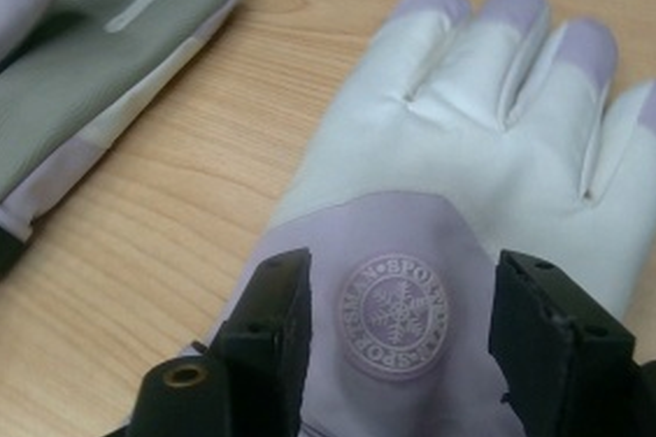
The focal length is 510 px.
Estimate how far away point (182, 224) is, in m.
0.19
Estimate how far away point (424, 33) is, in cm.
18.4
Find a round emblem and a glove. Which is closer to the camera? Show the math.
Round emblem: at (391, 298), depth: about 14.1 cm
Glove: at (475, 159), depth: about 16.1 cm
Compare the depths: 14.1 < 16.1
Answer: round emblem
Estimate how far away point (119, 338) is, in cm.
17.2
